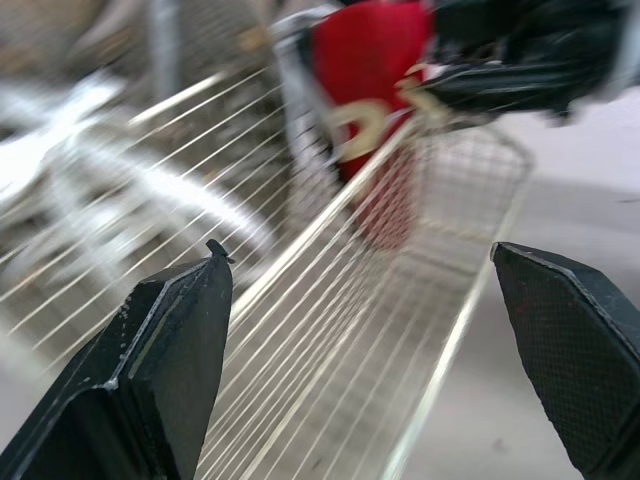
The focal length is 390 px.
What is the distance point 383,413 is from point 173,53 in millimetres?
218

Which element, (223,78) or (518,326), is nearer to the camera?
(518,326)

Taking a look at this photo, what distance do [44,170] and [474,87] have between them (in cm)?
18.9

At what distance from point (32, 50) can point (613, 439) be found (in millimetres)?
170

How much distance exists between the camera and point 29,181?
0.122 m

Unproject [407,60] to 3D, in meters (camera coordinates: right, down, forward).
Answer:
(0.042, -0.086, 0.195)

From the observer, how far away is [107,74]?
0.139 meters

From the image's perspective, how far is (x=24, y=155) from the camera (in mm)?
119

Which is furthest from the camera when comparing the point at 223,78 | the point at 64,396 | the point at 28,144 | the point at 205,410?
the point at 223,78

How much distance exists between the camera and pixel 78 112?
130 millimetres

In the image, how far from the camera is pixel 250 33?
0.595 feet

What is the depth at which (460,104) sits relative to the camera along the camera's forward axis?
210 millimetres

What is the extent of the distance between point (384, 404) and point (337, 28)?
213mm

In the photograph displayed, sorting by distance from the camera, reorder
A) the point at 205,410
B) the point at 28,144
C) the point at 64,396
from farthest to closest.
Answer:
the point at 28,144 → the point at 205,410 → the point at 64,396

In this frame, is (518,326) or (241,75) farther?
(241,75)

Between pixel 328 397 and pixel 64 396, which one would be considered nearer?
pixel 64 396

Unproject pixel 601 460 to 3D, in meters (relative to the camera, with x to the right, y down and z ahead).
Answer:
(0.046, 0.037, 0.064)

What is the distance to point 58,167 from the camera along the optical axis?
0.129m

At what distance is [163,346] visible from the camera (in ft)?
0.201

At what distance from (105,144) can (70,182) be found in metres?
0.018

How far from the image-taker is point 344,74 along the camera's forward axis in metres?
0.202

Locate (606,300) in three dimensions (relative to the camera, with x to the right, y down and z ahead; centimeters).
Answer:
(4.8, 1.1, 6.6)

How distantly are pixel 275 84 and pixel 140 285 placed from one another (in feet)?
0.515
